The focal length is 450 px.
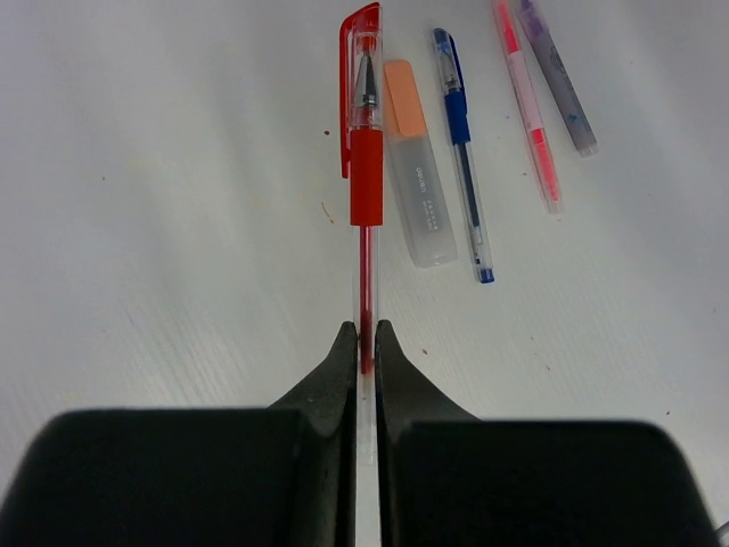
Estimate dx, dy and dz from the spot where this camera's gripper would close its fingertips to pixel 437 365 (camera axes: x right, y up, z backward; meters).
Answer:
(0.041, -0.034, -0.115)

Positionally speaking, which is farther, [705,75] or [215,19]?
[705,75]

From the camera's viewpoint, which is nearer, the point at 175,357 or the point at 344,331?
the point at 344,331

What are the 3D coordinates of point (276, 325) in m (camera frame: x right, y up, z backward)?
(-0.052, -0.027, -0.245)

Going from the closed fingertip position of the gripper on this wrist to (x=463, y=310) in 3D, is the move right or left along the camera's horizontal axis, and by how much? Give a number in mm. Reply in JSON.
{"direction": "right", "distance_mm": 57}

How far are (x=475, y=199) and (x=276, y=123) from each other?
12.3 centimetres

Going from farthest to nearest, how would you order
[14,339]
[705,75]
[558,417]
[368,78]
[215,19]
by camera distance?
[705,75], [558,417], [215,19], [14,339], [368,78]

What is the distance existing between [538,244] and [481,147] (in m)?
0.070

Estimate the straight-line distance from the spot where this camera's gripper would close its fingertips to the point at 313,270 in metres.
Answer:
0.107

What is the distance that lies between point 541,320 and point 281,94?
20.5 centimetres

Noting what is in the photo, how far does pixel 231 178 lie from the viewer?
24.1cm

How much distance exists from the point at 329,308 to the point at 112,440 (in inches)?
8.56

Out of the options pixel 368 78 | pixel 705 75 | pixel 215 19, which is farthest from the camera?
pixel 705 75

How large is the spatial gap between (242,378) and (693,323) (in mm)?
299

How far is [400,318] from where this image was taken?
26.0 centimetres

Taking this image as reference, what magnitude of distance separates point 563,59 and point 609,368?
202mm

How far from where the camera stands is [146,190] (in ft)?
0.760

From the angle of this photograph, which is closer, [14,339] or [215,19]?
[14,339]

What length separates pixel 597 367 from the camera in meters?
0.288

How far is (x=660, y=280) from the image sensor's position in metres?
0.299

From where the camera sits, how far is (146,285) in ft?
0.758

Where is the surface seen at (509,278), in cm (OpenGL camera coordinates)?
(8.5, -0.2, -27.5)

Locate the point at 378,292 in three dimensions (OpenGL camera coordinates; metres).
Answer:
(0.005, -0.009, -0.257)

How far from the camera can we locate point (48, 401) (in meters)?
0.221

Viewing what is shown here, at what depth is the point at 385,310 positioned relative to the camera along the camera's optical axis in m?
0.258

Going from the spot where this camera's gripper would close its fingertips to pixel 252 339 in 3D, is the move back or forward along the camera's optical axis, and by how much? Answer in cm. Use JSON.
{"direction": "forward", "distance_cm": 9.3}

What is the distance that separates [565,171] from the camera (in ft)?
0.929
